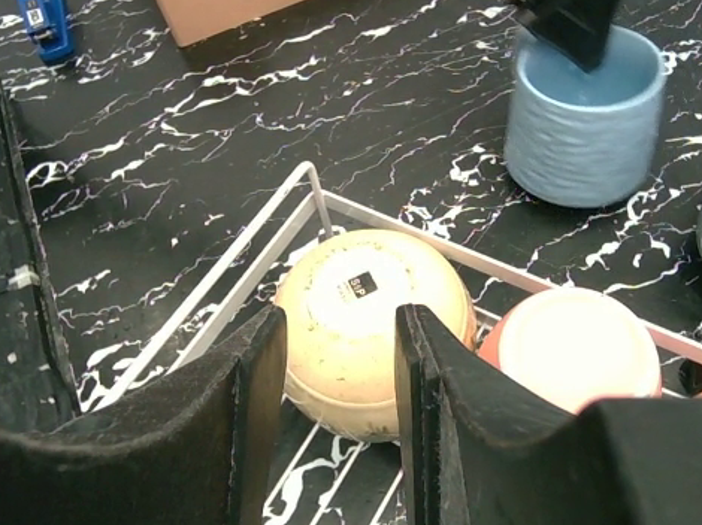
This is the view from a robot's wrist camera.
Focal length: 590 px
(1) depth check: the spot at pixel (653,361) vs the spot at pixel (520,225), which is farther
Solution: The spot at pixel (520,225)
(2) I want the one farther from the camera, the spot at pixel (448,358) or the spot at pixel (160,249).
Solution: The spot at pixel (160,249)
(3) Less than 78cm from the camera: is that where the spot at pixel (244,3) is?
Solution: Yes
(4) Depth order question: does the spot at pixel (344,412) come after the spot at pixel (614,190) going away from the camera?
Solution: No
